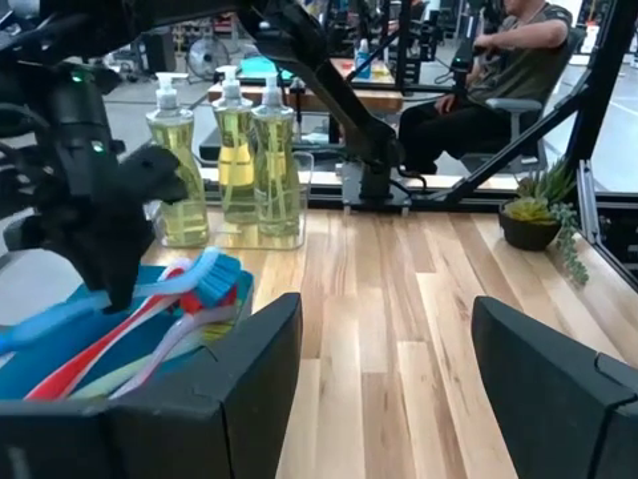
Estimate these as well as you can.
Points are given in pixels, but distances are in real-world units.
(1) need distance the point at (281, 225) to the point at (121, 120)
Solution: 4115 mm
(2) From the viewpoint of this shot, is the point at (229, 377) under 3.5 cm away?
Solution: no
